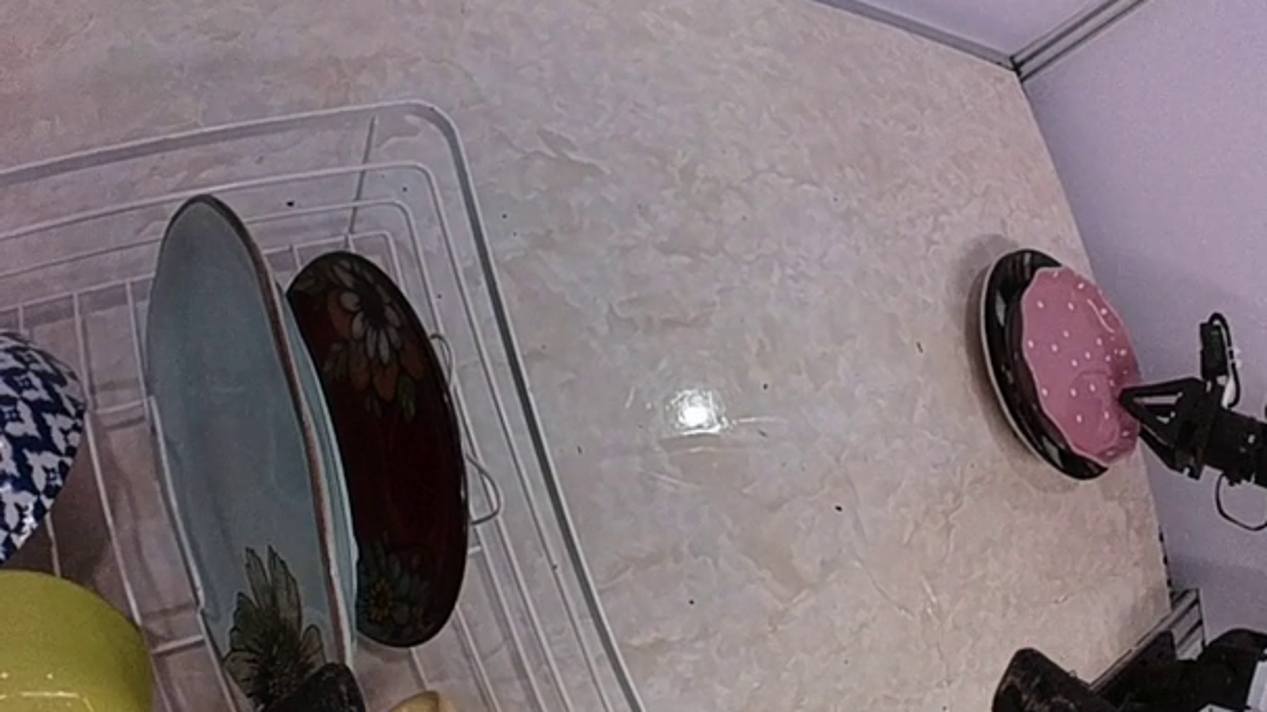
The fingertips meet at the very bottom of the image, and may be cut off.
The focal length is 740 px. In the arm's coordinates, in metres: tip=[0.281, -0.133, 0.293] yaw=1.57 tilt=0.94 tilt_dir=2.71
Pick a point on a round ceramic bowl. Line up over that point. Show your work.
Round ceramic bowl: pixel (76, 704)
Where the gripper would land: (428, 644)
Offset right in the picture ≈ -0.131 m
Offset up in the picture ≈ -0.035 m
Picture right, in the arm's axes = (cos(yaw), sin(yaw)) = (cos(1.57), sin(1.57)) = (0.001, 1.000)
Picture up, in the arm's axes = (-sin(yaw), cos(yaw)) = (-1.000, 0.001)
Move = offset right × picture right + offset up × picture up = -0.131 × (0.001, 1.000) + (-0.035) × (-1.000, 0.001) = (0.035, -0.131) m
Goal = tip + move = (0.281, -0.133) + (0.035, -0.131) = (0.316, -0.264) m
Length of the move = √(0.035² + (-0.131)²) = 0.136 m
Lined up before moving (within 0.02 m)? 0.136 ≥ 0.02, so no
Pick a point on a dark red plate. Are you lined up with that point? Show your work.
Dark red plate: pixel (383, 381)
Where the gripper would land: (428, 644)
Offset right in the picture ≈ -0.024 m
Offset up in the picture ≈ 0.098 m
Picture right, in the arm's axes = (cos(yaw), sin(yaw)) = (cos(1.57), sin(1.57)) = (0.001, 1.000)
Picture up, in the arm's axes = (-sin(yaw), cos(yaw)) = (-1.000, 0.001)
Move = offset right × picture right + offset up × picture up = -0.024 × (0.001, 1.000) + 0.098 × (-1.000, 0.001) = (-0.098, -0.024) m
Goal = tip + move = (0.281, -0.133) + (-0.098, -0.024) = (0.183, -0.157) m
Length of the move = √((-0.098)² + (-0.024)²) = 0.101 m
Lined up (within 0.02 m)? 0.101 ≥ 0.02, so no
